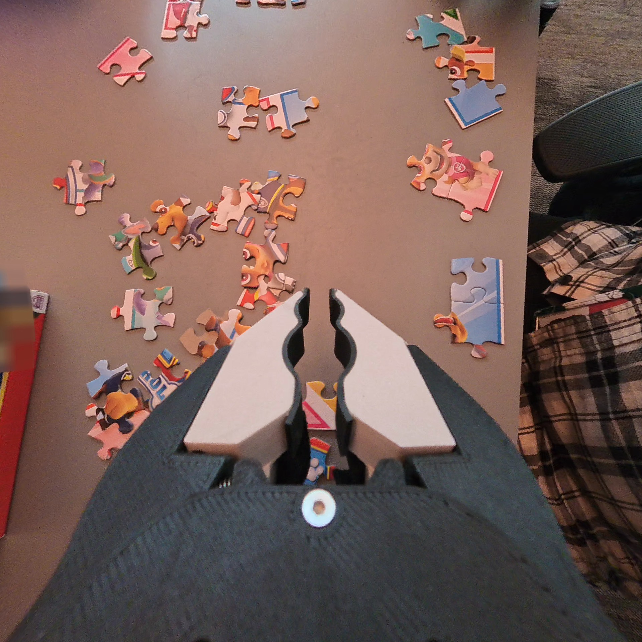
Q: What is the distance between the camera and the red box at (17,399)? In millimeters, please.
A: Around 199 mm.
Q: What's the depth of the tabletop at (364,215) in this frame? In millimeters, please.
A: It's roughly 220 mm from the lens.
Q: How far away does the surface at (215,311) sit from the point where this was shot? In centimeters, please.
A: The camera is 21.4 cm from the surface at (215,311).
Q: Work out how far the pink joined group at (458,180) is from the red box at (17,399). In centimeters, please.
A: Around 37.9 cm, point to point.
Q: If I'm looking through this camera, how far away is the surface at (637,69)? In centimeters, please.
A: It's roughly 102.5 cm from the lens.
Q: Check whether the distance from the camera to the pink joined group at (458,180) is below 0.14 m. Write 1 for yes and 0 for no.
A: 0
